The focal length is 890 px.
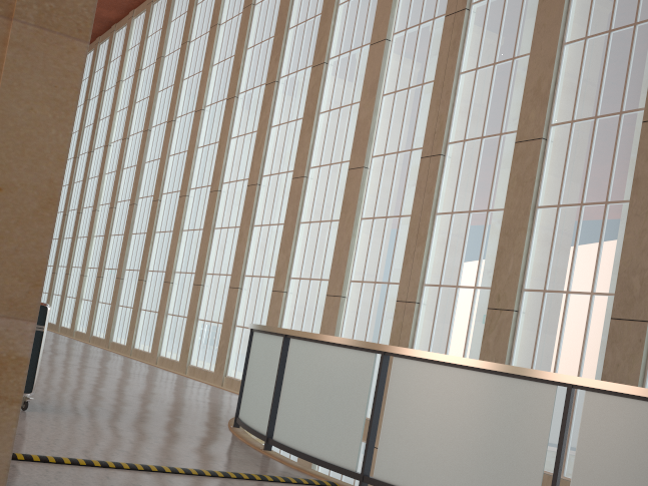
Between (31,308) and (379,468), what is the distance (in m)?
5.21

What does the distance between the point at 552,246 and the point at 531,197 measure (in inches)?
46.6

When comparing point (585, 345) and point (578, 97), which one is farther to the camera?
point (578, 97)

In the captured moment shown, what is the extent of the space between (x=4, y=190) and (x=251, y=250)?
23.0 metres

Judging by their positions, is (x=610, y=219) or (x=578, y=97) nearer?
(x=610, y=219)

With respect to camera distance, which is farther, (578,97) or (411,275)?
(411,275)

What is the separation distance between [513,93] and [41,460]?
13749 millimetres

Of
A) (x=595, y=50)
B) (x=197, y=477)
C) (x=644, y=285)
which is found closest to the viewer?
(x=197, y=477)

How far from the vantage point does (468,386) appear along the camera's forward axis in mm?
9539

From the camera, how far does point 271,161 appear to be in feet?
95.9

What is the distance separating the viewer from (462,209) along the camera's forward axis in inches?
787

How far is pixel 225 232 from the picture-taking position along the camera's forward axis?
103 feet

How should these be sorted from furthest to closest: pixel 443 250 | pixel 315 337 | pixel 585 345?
1. pixel 443 250
2. pixel 585 345
3. pixel 315 337

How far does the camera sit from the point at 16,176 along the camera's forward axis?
627 cm

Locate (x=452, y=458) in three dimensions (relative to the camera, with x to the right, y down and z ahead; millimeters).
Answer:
(1388, 2329, 9487)

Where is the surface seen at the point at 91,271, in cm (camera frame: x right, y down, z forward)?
(-1204, 146, 4570)

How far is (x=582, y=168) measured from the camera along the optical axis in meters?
17.1

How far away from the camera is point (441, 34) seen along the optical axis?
72.8ft

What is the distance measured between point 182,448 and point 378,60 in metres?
15.4

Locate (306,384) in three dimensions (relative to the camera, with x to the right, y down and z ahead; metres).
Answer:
(-0.23, 1.88, 11.69)

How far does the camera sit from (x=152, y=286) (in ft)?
121

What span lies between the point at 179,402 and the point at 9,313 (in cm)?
1152

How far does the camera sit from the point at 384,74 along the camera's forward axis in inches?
950
